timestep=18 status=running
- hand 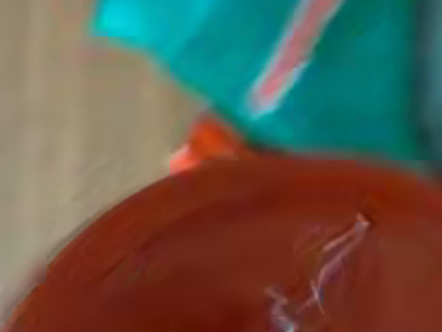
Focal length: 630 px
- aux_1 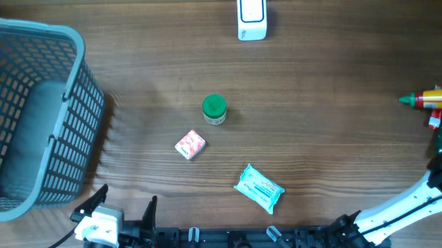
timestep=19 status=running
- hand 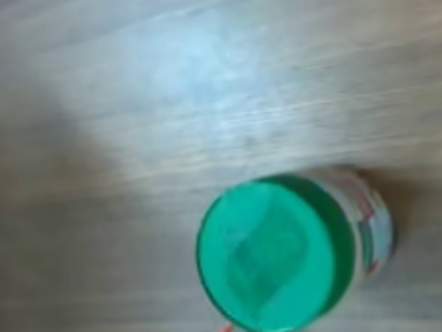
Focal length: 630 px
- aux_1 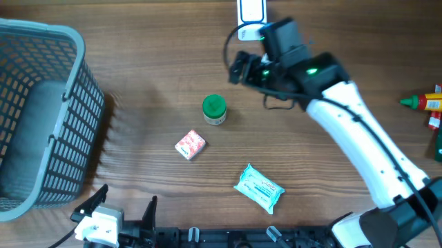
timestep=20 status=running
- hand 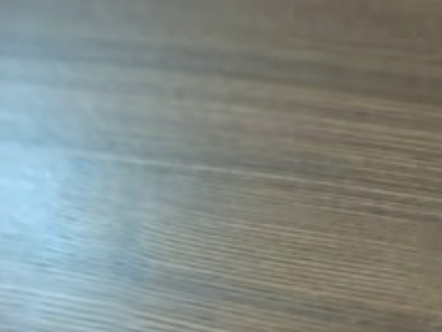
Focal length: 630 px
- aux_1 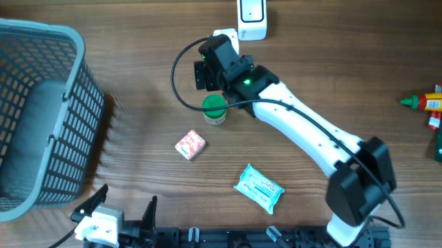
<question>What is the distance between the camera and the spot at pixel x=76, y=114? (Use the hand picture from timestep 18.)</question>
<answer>Approximately 8 in.</answer>
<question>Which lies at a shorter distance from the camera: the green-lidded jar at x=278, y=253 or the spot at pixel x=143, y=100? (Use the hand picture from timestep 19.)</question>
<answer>The green-lidded jar at x=278, y=253.</answer>
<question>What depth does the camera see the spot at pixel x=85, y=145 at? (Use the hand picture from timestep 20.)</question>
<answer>Approximately 12 in.</answer>
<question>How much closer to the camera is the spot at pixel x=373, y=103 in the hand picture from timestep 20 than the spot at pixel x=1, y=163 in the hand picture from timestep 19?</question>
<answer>7 in.</answer>
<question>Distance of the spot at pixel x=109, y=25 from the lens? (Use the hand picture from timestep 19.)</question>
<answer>Approximately 16 in.</answer>
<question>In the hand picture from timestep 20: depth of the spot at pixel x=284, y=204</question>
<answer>Approximately 11 in.</answer>
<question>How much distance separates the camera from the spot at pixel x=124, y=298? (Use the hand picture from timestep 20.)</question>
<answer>Approximately 11 in.</answer>
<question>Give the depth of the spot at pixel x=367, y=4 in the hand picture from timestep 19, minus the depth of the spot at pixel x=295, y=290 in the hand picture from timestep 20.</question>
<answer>2 in.</answer>
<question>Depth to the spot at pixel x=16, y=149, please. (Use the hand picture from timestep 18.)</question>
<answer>Approximately 9 in.</answer>
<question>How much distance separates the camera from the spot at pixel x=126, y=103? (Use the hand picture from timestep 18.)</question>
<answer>Approximately 8 in.</answer>
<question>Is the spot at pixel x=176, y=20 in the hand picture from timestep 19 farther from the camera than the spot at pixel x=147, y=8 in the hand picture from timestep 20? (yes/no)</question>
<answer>Yes.</answer>
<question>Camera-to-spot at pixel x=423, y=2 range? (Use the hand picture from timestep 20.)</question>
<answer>Approximately 12 in.</answer>
